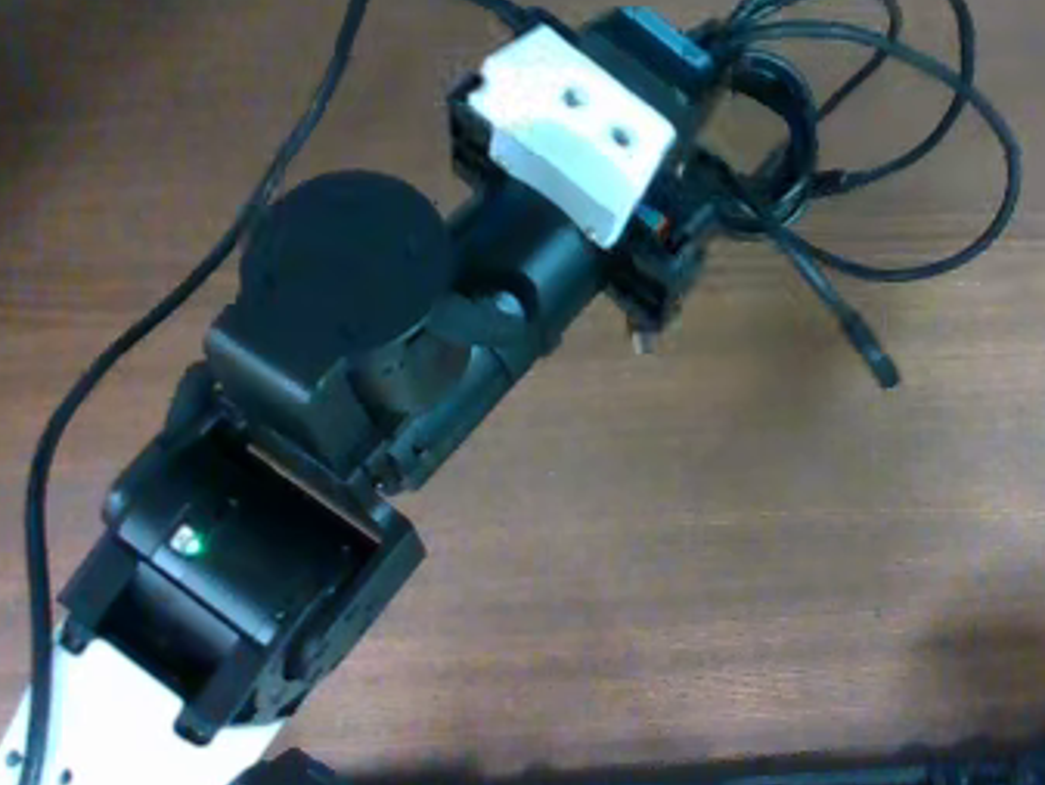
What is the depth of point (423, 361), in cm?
39.2
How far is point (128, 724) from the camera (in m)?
0.41
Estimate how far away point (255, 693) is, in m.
0.41
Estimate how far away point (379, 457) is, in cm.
44.0
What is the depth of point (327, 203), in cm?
38.9
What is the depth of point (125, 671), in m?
0.41
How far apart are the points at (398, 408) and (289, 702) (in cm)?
10.8
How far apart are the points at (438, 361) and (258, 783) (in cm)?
38.5
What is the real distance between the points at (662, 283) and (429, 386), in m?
0.10
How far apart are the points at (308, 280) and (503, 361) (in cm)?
9.9
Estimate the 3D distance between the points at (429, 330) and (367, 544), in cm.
9.0
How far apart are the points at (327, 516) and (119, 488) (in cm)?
6.5
